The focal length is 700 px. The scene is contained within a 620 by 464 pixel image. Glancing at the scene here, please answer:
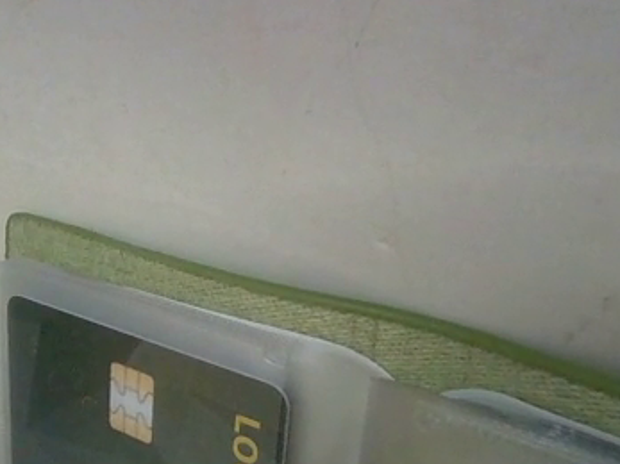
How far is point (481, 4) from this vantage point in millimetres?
78

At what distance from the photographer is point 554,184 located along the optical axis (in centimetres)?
7.6

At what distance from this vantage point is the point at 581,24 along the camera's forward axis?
0.07m

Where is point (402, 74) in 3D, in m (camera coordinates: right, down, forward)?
(0.011, -0.018, 0.083)

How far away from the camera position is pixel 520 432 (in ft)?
0.27

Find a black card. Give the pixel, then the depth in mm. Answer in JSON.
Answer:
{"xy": [145, 434], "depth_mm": 110}

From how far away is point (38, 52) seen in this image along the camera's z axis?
114mm

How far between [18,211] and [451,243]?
0.08 meters

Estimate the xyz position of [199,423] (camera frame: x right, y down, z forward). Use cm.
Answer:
(-1.7, 2.9, 10.4)

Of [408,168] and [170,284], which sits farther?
[170,284]

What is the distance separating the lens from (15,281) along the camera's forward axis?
0.413 feet

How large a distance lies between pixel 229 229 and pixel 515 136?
0.135 ft

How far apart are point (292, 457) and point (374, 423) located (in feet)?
0.05

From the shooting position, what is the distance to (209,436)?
10.4cm

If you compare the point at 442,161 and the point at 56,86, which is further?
the point at 56,86

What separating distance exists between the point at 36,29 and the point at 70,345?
5.3cm

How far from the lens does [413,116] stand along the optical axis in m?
0.08
